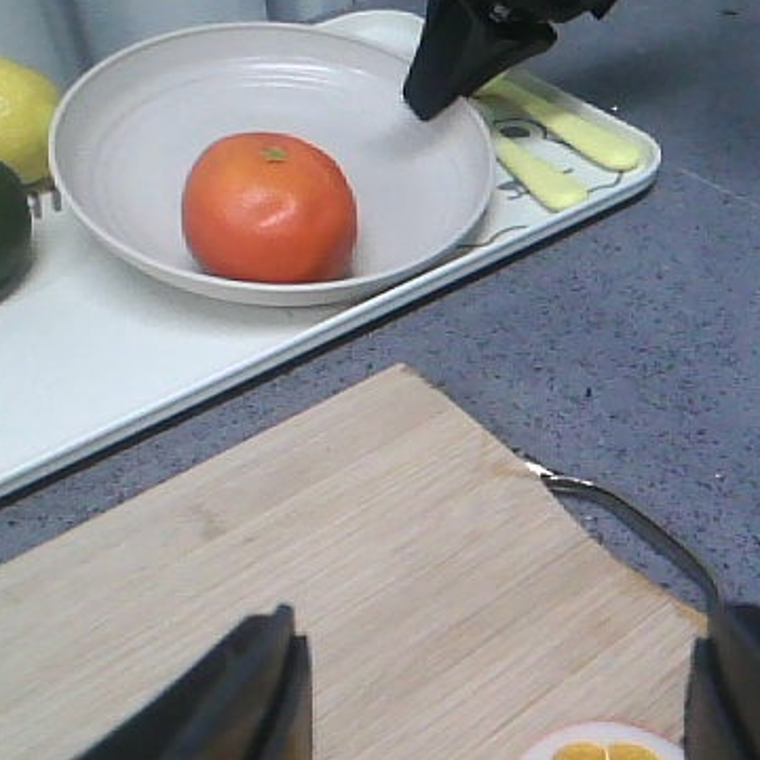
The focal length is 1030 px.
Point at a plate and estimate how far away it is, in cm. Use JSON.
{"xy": [131, 125], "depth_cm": 50.6}
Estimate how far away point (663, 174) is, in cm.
52.5
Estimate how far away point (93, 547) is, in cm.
33.8
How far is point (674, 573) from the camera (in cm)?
33.8
